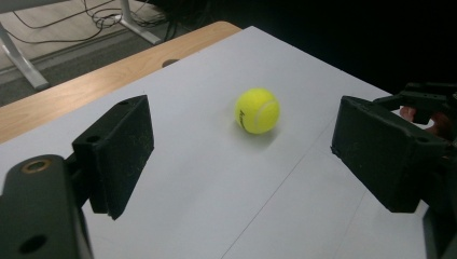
The span of the ball from edge to edge is 6.4 centimeters.
Relative to the camera, the ball sits at a depth of 32.0 centimeters.
